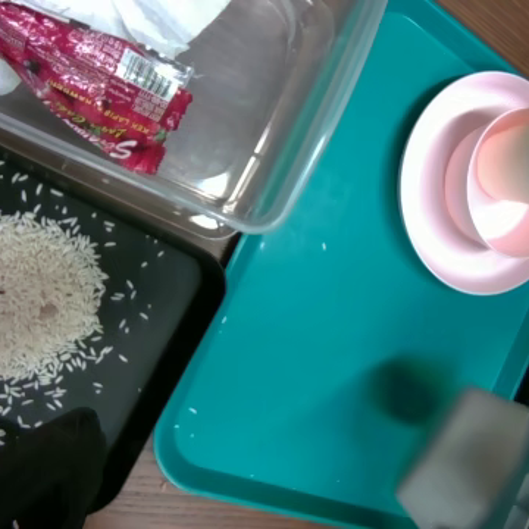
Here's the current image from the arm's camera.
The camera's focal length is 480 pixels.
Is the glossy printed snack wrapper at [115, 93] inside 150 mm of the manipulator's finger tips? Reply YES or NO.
NO
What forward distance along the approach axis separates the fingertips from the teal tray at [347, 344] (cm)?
Roughly 25.5 cm ahead of the tips.
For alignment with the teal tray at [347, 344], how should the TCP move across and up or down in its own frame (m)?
You'd move 0.011 m right and 0.160 m down.
